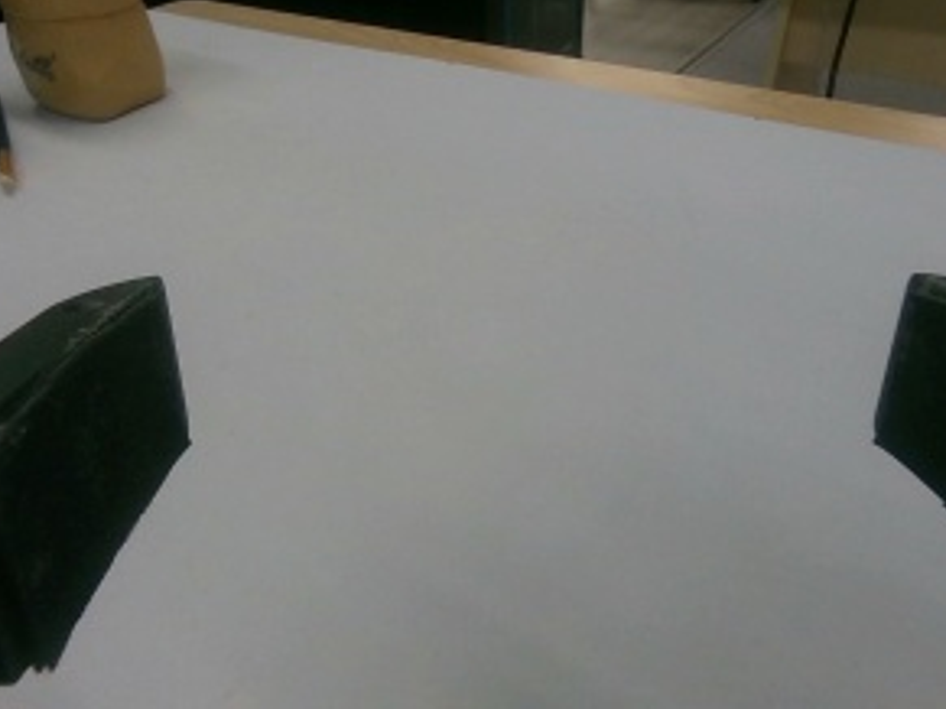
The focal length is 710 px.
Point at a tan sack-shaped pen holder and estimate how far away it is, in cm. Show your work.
Position in the image: (82, 37)
Opposite edges: (15, 54), (143, 15)
Size in the image = sqrt((143 - 15)**2 + (54 - 15)**2) = 134 px
Real size ~ 7.3 cm
Depth = focal length * real size / size in the image = 710 * 7.3 / 134 = 38.7 cm
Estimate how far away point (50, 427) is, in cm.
6.6
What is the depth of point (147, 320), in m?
0.083
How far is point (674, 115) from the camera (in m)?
0.393
